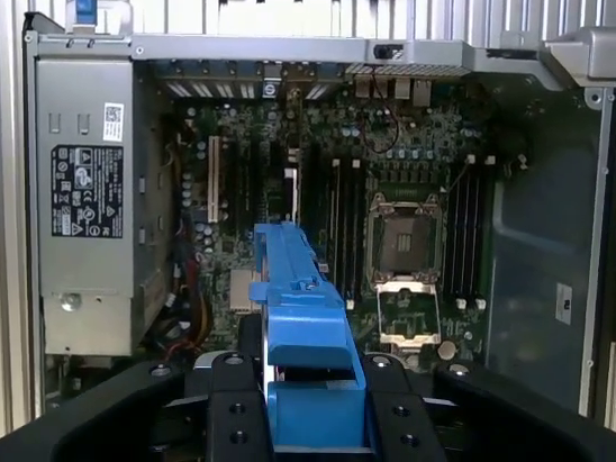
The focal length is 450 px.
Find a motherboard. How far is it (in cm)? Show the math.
Position in the image: (382, 164)
Endpoints: (181, 210), (489, 228)
Apparent size = sqrt((489 - 181)^2 + (228 - 210)^2) = 309 px
Actual size ≈ 32.0 cm
Depth = focal length * actual size / apparent size = 450 * 32.0 / 309 = 46.6 cm
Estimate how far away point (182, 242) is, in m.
0.404
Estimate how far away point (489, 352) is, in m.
0.468
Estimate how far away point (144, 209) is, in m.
0.344
